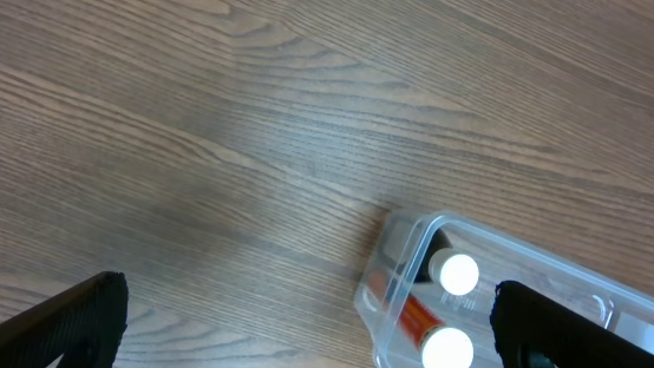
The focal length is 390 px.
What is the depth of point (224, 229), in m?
0.354
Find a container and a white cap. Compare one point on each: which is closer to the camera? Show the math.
Container: at (420, 234), depth ≈ 29.1 cm
White cap: at (446, 350), depth ≈ 24.6 cm
Compare the depths: 24.6 < 29.1
Closer to the camera: white cap
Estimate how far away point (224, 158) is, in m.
0.352
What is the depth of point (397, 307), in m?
0.287
